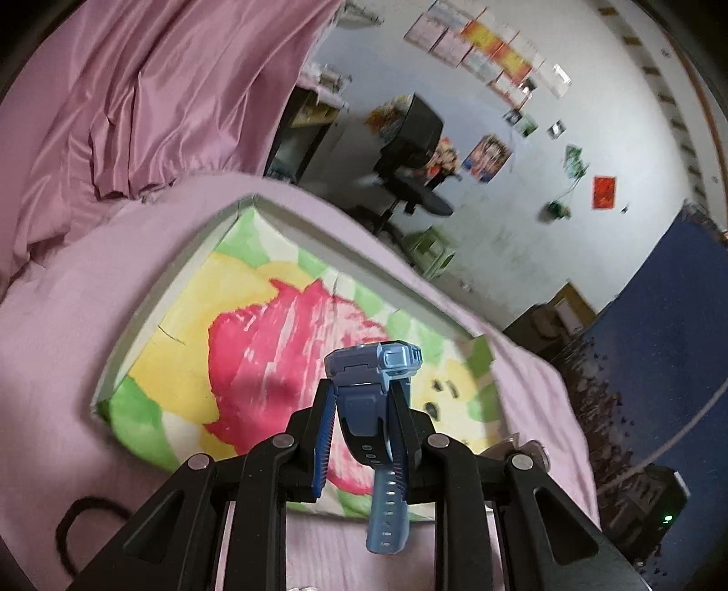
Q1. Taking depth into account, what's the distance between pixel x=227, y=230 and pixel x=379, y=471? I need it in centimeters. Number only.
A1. 21.8

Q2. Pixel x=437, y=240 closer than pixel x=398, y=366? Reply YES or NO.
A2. NO.

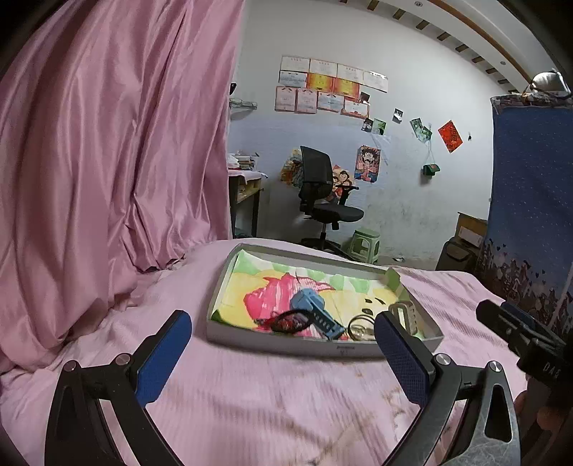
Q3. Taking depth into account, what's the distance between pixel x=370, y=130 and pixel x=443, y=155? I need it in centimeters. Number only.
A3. 96.1

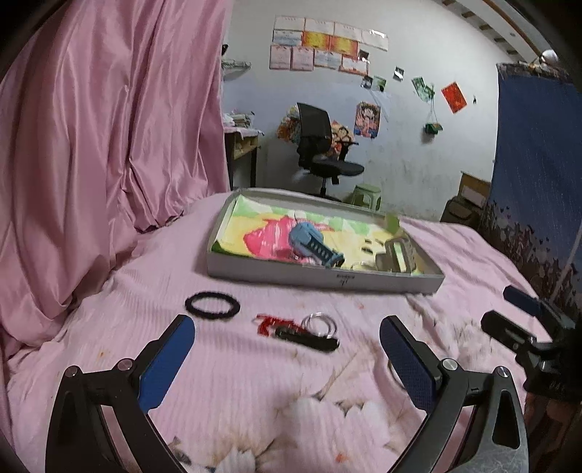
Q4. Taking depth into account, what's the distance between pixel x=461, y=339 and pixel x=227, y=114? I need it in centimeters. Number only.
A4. 179.5

